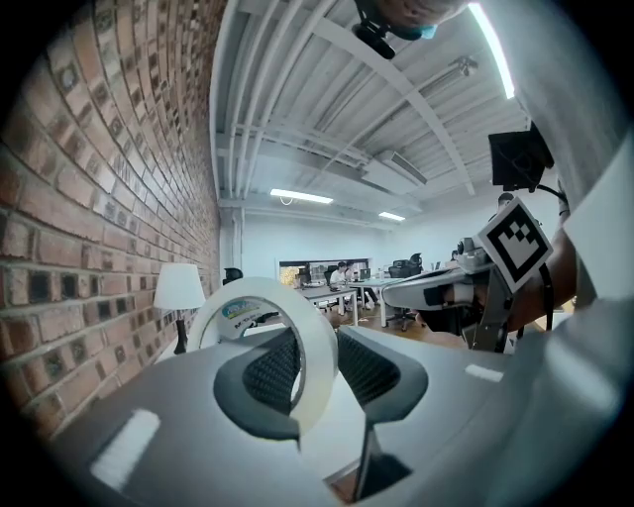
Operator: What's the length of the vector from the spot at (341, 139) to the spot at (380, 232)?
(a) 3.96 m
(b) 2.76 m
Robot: (a)
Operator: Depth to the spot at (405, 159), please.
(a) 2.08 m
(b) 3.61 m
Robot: (a)
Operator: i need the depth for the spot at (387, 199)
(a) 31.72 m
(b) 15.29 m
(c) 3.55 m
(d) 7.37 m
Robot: (c)
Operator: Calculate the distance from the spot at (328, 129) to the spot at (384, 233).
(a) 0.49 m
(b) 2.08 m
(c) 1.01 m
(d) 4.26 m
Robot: (d)
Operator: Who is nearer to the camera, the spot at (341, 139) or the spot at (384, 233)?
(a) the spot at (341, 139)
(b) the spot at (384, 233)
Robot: (a)
